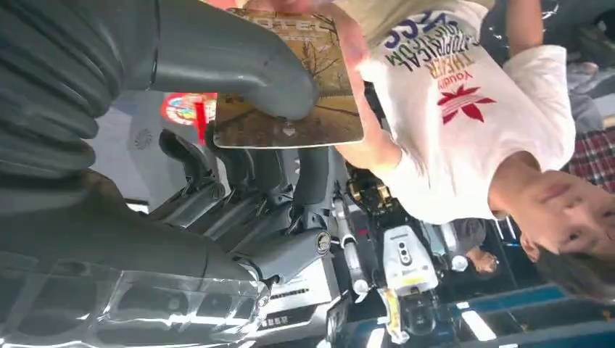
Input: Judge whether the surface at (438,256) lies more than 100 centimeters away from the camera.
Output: yep
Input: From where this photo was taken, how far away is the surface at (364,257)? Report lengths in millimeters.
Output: Close to 1955 millimeters.
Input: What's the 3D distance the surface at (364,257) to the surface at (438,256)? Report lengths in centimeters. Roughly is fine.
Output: It comes to 44 centimeters.
